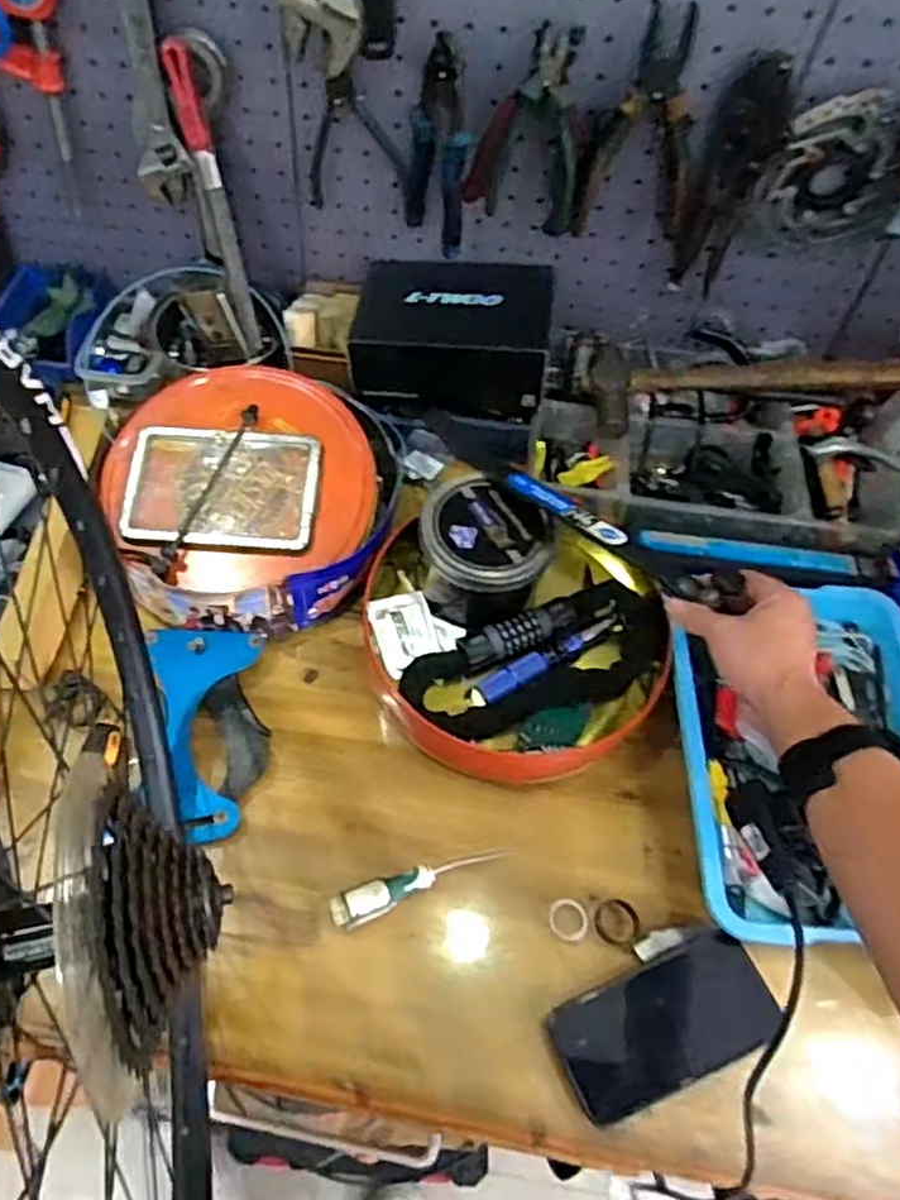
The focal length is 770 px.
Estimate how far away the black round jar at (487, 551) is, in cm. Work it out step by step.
Edge pixels: (476, 473), (476, 629)
Actual size ~ 15.1 cm
Apparent size = 629 - 473 = 156 px
Depth = focal length * actual size / apparent size = 770 * 15.1 / 156 = 74.5 cm
